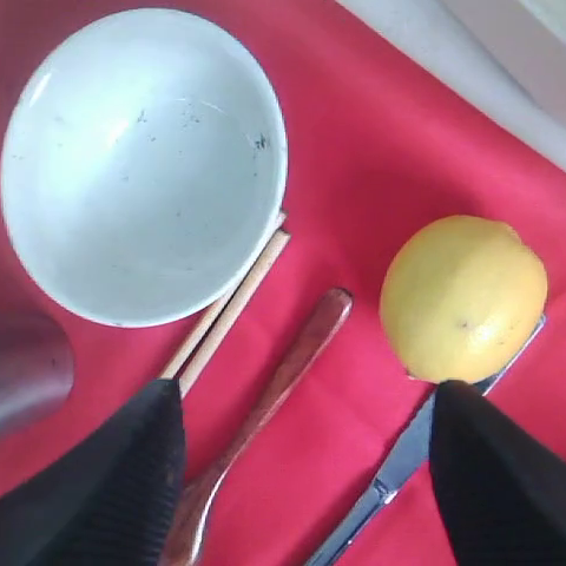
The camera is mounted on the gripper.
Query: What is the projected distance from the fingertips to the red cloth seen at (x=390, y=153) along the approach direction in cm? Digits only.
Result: 15.7
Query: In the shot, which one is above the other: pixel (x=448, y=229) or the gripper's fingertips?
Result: pixel (x=448, y=229)
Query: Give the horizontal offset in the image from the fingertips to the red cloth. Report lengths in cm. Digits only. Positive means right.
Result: 3.8
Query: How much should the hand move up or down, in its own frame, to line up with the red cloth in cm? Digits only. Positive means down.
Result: -2.8
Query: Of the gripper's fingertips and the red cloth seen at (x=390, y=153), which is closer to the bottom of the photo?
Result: the gripper's fingertips
